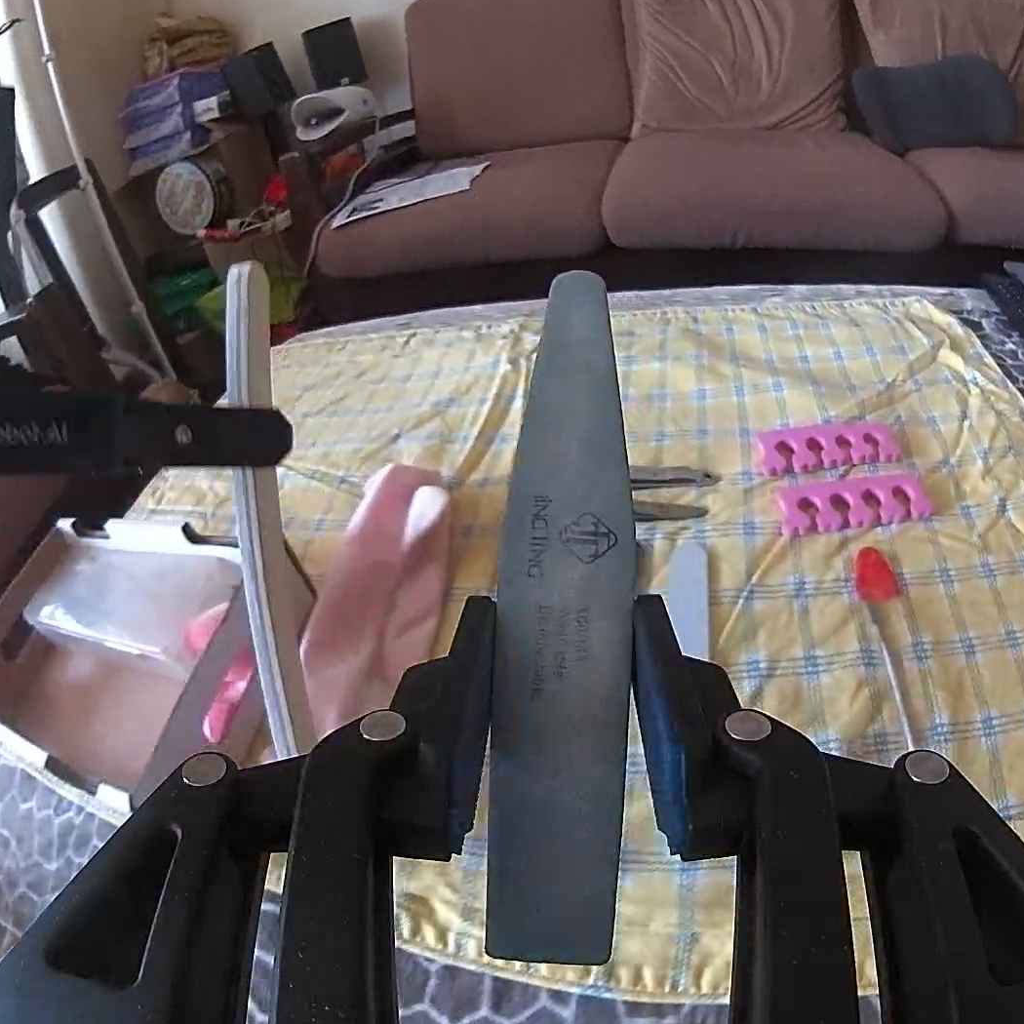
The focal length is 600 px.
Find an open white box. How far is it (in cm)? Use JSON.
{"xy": [89, 649], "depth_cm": 30.7}
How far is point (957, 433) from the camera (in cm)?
36.1
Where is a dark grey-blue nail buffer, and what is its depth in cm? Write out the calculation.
Position in the image: (571, 512)
Edge pixels: (495, 613), (632, 622)
Apparent span = √((632 - 495)² + (622 - 613)²) = 137 px
True span ≈ 2.6 cm
Depth = focal length · true span / apparent span = 600 · 2.6 / 137 = 11.4 cm
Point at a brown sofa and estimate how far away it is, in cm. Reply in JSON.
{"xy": [723, 151], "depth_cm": 104.6}
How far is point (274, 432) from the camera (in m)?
0.177
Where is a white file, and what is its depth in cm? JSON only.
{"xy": [689, 600], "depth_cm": 30.6}
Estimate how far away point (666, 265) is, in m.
1.034
